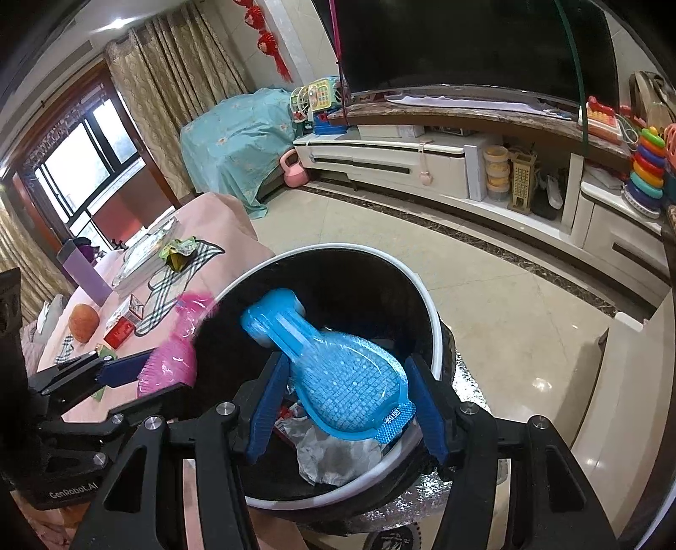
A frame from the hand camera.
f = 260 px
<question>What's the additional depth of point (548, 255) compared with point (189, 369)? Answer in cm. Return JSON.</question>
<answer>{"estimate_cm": 55.2}</answer>
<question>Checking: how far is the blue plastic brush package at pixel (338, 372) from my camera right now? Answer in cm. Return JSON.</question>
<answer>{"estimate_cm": 10.3}</answer>
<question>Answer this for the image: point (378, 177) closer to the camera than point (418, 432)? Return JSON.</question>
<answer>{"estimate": false}</answer>
